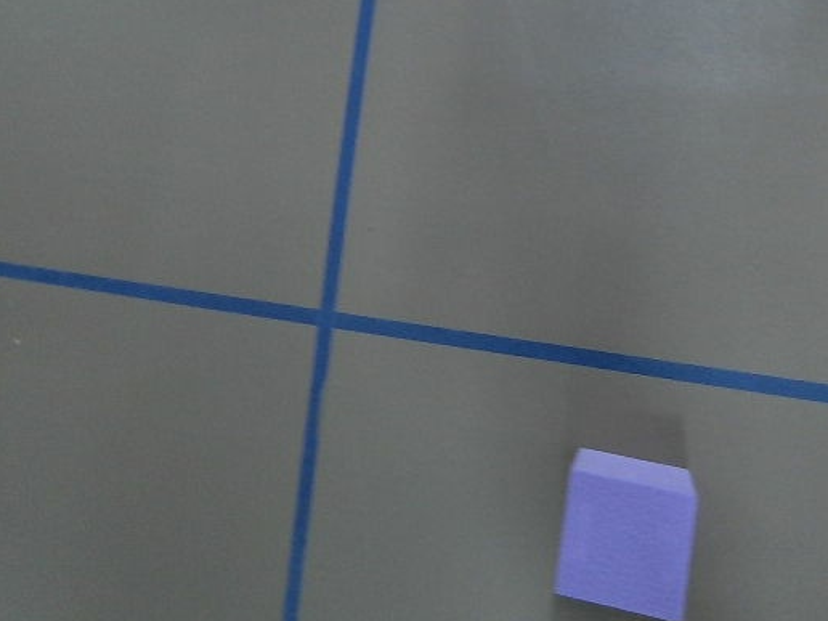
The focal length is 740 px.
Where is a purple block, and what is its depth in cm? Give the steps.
Location: (631, 507)
Edges: (564, 526), (692, 543)
Size in pixels = sqrt((692 - 564)^2 + (543 - 526)^2) = 129 px
True size ≈ 5.8 cm
Distance = focal length * true size / size in pixels = 740 * 5.8 / 129 = 33.3 cm
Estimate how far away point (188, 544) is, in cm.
44.0
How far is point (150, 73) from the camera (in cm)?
47.0
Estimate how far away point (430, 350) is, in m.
0.42
